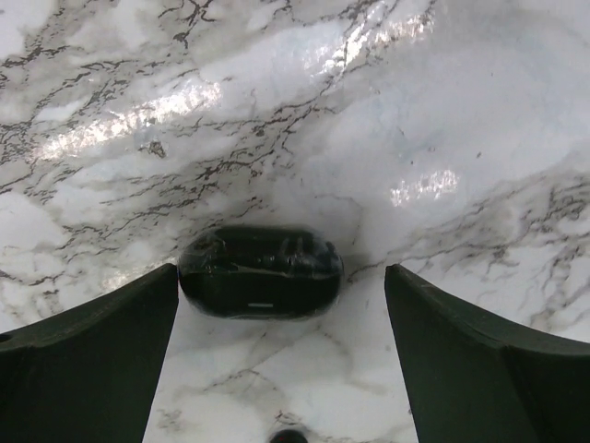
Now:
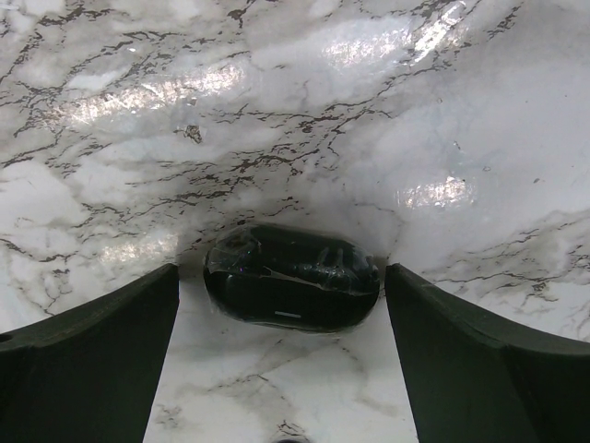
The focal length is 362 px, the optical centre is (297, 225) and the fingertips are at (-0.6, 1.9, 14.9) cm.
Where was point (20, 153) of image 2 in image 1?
[0, 186]
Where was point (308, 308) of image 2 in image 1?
[278, 296]
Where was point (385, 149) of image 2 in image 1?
[335, 142]
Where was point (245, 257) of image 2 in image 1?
[212, 257]
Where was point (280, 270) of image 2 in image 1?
[246, 264]
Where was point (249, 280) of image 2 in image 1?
[220, 277]
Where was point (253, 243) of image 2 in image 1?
[218, 243]
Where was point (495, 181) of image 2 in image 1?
[441, 160]
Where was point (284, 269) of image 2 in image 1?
[249, 263]
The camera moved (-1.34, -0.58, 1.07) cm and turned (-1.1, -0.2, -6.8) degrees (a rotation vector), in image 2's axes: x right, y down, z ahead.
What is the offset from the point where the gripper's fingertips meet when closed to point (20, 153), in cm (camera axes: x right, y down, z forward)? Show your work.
Match in image 1: (0, 186)
Lens distortion: small, but there's too little parallax to triangulate reliably
Depth ≈ 13.5 cm
Right of the camera ≈ -10.5 cm
Down from the camera ≈ -2.7 cm
Offset = (right, down, depth) − fingertips = (-10.5, -2.7, 13.5) − (-0.6, 1.9, 14.9) = (-9.9, -4.6, -1.4) cm
Between the fingers? no
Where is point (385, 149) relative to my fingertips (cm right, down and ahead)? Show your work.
Match in image 1: (335, 142)
Lens distortion: small
Corrected for the turn = (335, 142) rotated by (1.1, 0.2, 6.8) degrees = (346, 140)
Parallax in x = 346 − 385 = -39 px
Pixels from centre = 346 − 297 = 49 px
Depth = (focal length × move right − pixels from centre × move ahead) ÷ parallax = (362 × (-1.34) − 49 × 1.07) ÷ (-39) = (-485.08 − 52.43) ÷ (-39) = -537.51 ÷ (-39) = 13.8 cm
Right of the camera = (x − centre x) × depth ÷ focal length = (385 − 297) × 13.8 ÷ 362 = 3.4 cm
Down from the camera = (y − centre y) × depth ÷ focal length = (149 − 225) × 13.8 ÷ 362 = -2.9 cm
Offset = (right, down, depth) − fingertips = (3.4, -2.9, 13.8) − (-0.6, 1.9, 14.9) = (4.0, -4.8, -1.1) cm
Between the fingers? no
